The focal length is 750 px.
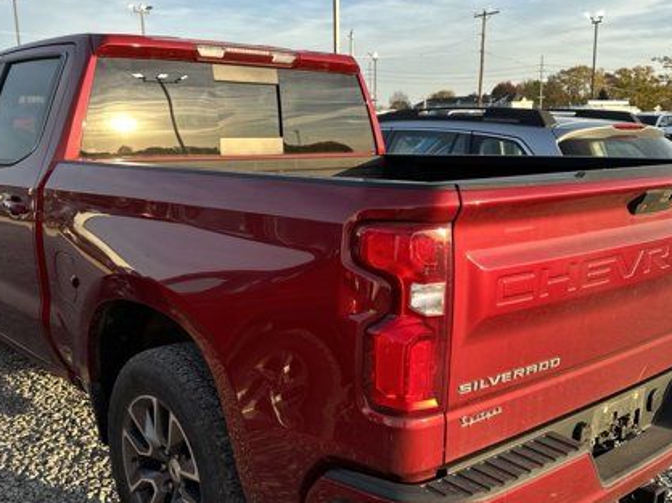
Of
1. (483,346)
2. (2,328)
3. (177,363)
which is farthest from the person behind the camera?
(2,328)

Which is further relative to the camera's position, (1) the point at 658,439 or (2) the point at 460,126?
(2) the point at 460,126

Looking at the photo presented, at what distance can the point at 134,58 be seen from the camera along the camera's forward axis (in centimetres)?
349

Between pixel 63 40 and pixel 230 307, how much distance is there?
197cm

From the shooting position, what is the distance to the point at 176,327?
278 centimetres

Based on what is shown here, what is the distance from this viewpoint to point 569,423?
7.39ft

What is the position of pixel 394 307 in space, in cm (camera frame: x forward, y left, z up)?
(182, -14, -14)

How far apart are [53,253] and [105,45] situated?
946mm

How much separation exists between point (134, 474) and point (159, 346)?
0.49 metres

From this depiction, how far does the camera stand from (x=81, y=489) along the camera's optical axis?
11.2 feet

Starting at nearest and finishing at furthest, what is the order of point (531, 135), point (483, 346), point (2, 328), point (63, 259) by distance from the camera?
point (483, 346), point (63, 259), point (2, 328), point (531, 135)

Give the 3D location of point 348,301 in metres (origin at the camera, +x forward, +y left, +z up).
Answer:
(1.86, -0.03, -0.12)

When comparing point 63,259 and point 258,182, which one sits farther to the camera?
point 63,259

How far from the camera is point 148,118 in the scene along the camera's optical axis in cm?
352

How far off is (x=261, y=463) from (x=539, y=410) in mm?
824

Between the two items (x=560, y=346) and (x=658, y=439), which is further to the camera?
(x=658, y=439)

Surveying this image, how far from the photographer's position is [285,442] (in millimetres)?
2093

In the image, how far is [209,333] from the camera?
2.30m

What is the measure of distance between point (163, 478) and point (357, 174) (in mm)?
2212

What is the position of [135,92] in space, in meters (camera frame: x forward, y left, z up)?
(3.49, 0.91, 0.72)

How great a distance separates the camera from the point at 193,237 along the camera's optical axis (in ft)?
7.80

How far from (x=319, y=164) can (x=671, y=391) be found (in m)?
2.18

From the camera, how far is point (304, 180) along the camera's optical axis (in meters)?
2.02
